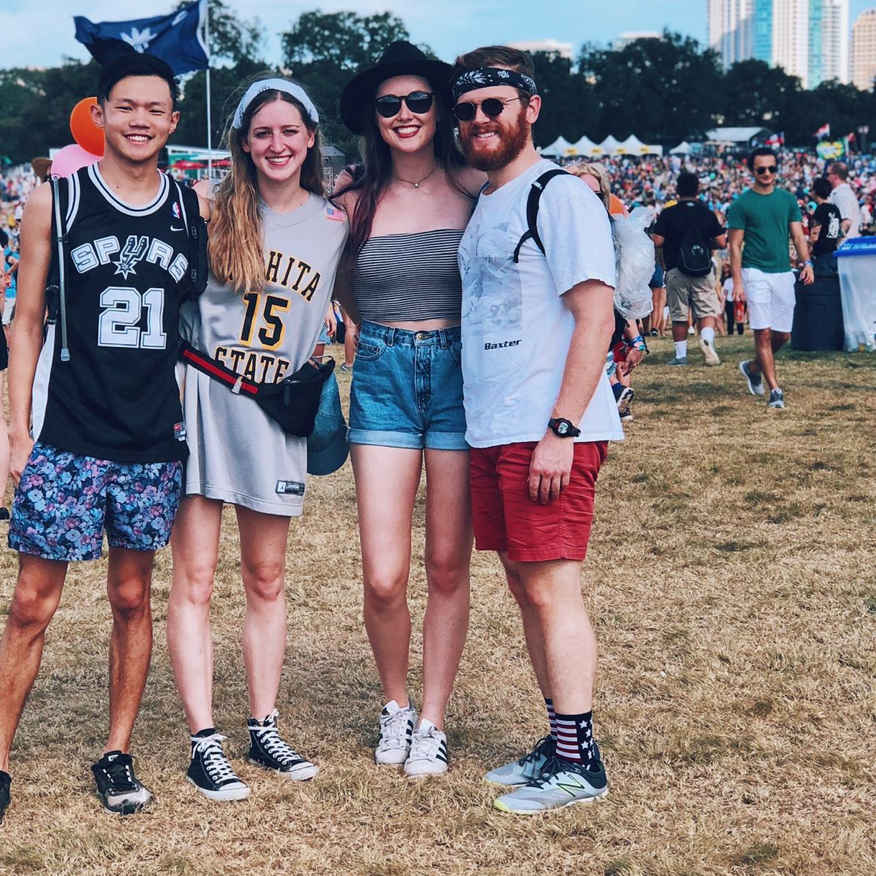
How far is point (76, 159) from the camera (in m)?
5.102
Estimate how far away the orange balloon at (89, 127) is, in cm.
544.5
